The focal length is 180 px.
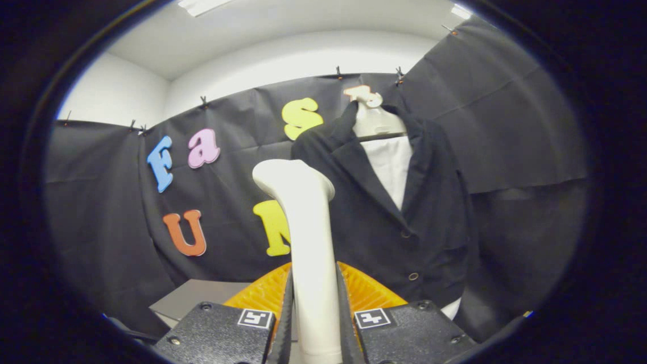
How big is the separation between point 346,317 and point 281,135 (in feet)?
2.821

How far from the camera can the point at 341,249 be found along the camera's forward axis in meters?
0.338

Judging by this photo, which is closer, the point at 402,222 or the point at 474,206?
the point at 402,222

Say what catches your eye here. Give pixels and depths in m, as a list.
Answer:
- white shirt (393, 164): 0.384 m
- dark jacket (404, 210): 0.354 m
- white garment steamer (306, 249): 0.117 m

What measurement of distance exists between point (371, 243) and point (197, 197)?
85.4cm

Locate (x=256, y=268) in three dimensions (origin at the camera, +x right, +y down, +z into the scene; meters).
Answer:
(-0.335, 0.496, 0.775)

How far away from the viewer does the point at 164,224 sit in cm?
72.5

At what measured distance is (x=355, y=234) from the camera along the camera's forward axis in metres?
0.339

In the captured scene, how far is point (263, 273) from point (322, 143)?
0.796 metres

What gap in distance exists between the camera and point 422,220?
0.358 metres

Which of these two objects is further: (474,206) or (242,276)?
(242,276)

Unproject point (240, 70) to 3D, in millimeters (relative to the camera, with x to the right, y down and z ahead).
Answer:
(-508, -813, 850)

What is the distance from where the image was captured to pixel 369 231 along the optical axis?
1.118 feet

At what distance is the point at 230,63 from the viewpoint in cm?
85.7

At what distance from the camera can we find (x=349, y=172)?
0.345 meters

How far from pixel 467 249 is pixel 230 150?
1026mm

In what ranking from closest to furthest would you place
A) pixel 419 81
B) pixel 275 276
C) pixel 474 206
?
pixel 275 276, pixel 474 206, pixel 419 81

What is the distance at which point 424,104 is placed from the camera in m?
0.744
